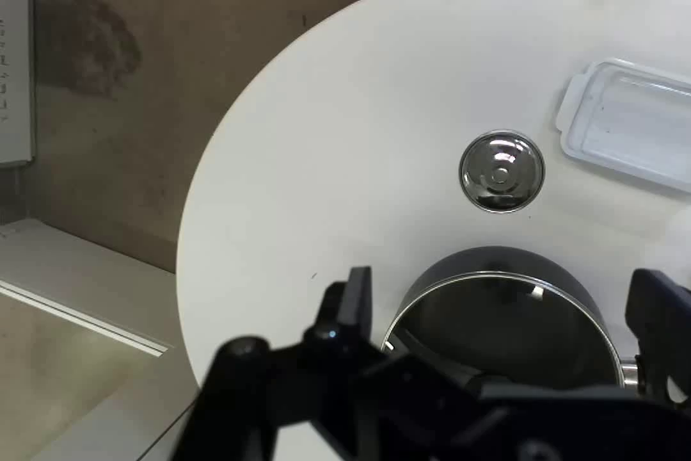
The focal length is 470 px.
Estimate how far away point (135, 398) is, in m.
1.050
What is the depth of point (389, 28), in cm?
51.4
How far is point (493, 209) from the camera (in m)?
0.545
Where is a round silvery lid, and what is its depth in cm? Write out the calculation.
Location: (501, 161)
Edges: (459, 171), (543, 171)
Size in pixels = 543 - 459 = 84 px
Physical size ~ 9.3 cm
Depth = focal length * physical size / size in pixels = 470 * 9.3 / 84 = 52.0 cm
